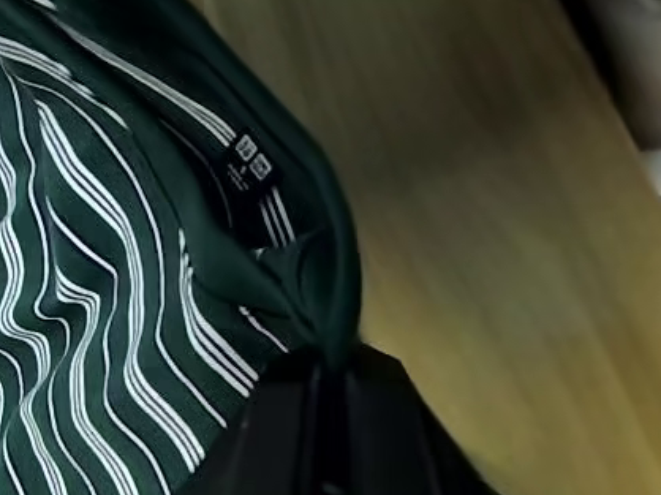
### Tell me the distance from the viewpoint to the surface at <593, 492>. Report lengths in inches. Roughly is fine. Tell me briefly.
Somewhere near 5 inches.

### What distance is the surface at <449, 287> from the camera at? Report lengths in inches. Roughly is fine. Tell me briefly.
6 inches or so.

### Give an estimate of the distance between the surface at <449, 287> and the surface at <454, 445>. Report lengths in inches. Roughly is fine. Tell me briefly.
Around 3 inches.

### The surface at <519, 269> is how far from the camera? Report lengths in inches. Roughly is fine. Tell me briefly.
Roughly 6 inches from the viewpoint.

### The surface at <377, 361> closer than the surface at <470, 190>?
Yes.

